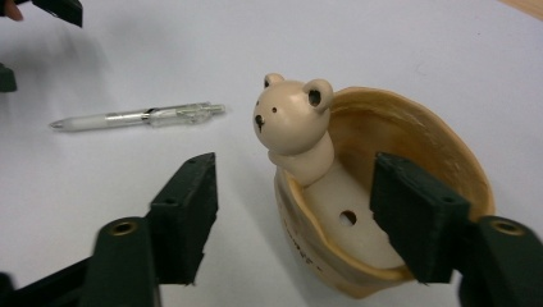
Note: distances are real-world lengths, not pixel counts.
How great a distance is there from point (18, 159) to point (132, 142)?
3.82 inches

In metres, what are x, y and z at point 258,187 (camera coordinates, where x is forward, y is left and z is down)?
(0.187, 0.009, 0.023)

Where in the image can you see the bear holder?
(357, 192)

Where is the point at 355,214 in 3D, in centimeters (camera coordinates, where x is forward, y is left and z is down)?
(16.2, -4.9, 3.6)

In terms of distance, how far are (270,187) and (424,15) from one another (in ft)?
0.721

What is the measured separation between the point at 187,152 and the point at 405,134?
0.149m

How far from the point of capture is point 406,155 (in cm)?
12.6

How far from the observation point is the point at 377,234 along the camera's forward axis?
155 millimetres

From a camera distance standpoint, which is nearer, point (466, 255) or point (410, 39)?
point (466, 255)

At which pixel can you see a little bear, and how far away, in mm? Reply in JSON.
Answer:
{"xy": [291, 120], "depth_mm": 88}

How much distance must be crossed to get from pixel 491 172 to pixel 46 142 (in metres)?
0.332

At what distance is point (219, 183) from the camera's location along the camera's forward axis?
7.55 inches

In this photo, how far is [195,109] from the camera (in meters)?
0.219

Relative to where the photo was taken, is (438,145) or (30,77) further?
(30,77)

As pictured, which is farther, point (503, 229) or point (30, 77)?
point (30, 77)

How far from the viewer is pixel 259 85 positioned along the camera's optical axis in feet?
0.773

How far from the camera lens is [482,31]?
238 millimetres

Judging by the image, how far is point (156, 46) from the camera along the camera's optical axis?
0.281 m

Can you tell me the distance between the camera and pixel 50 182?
20.9 cm
